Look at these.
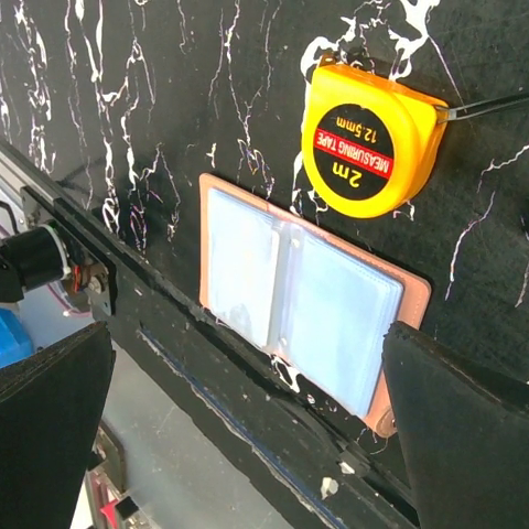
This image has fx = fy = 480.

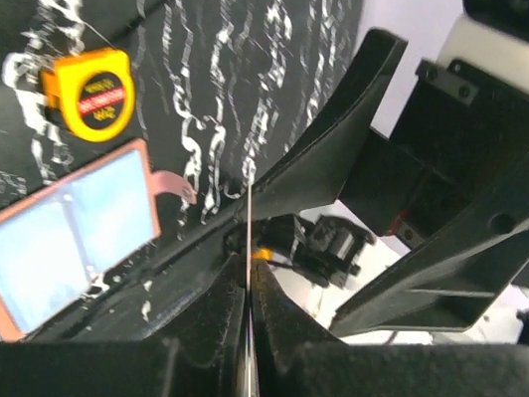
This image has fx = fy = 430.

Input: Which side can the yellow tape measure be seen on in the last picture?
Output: left
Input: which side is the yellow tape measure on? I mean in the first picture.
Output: right
